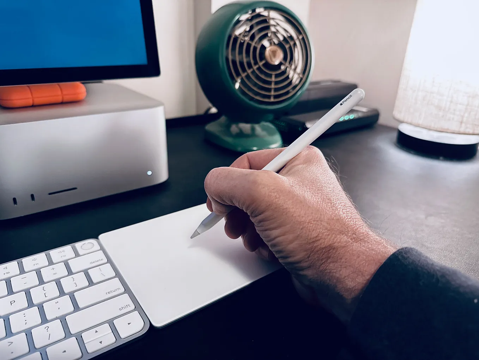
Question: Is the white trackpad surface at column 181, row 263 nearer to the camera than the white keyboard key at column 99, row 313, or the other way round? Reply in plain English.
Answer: The white keyboard key at column 99, row 313 and the white trackpad surface at column 181, row 263 differ in depth, and the closer of them is the white keyboard key.

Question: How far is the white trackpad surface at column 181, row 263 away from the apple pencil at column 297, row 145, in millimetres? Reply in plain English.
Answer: From the white trackpad surface at column 181, row 263 to the apple pencil at column 297, row 145 it is 119 mm.

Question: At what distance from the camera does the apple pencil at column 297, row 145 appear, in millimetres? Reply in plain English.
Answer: Judging by eye, the apple pencil at column 297, row 145 is 348 mm from the camera.

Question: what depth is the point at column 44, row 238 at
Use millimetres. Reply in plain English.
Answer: The picture puts the point at column 44, row 238 at a depth of 354 mm.

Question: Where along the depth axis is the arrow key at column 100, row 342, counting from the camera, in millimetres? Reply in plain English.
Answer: The camera is separated from the arrow key at column 100, row 342 by 263 mm.

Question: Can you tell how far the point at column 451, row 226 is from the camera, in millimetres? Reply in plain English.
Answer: In camera coordinates, the point at column 451, row 226 has a depth of 400 mm.

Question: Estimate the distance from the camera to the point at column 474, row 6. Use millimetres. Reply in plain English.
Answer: The point at column 474, row 6 has a depth from the camera of 496 mm.

